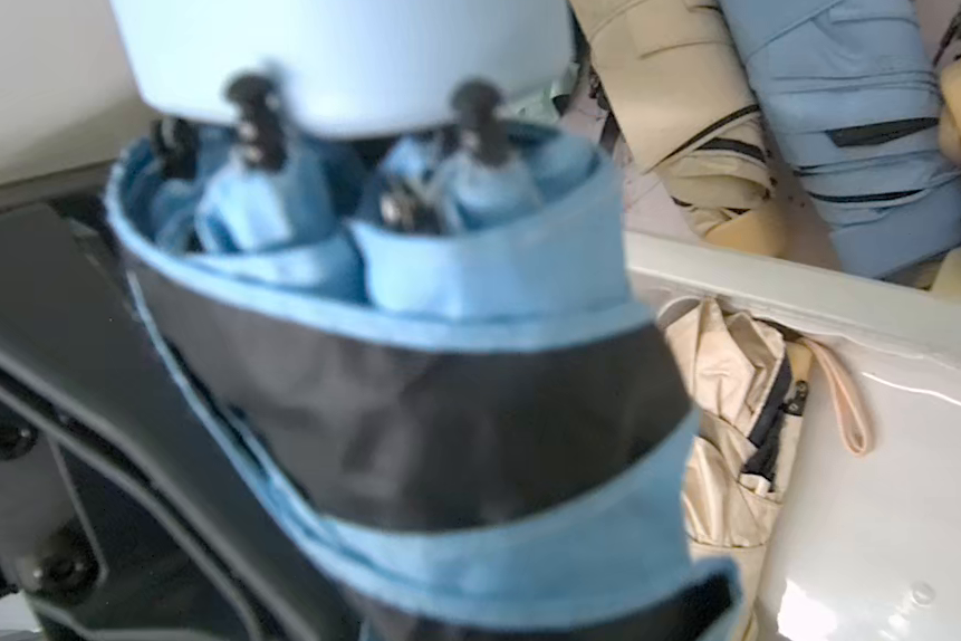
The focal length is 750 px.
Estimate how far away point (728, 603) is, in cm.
8.2
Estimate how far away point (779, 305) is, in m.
0.210
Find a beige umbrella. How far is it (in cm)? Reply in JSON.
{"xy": [670, 75], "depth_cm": 30.7}
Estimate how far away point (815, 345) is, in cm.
33.2
